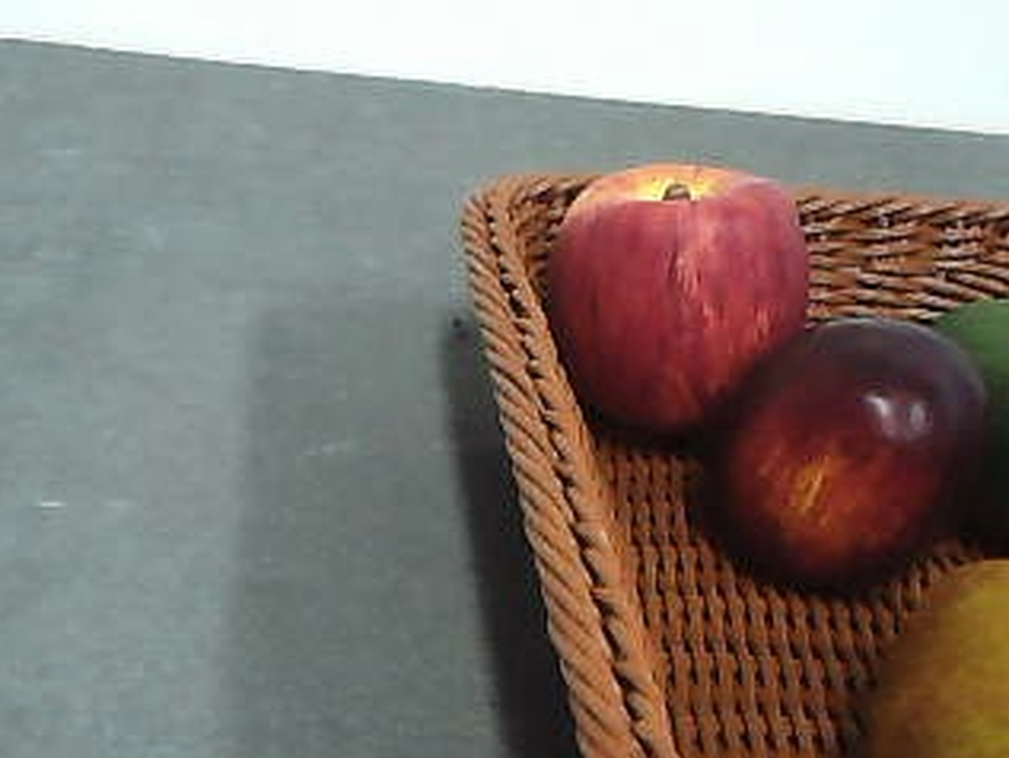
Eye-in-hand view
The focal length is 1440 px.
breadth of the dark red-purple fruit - 57 millimetres
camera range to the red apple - 365 millimetres
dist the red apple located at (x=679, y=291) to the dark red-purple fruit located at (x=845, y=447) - 65 millimetres
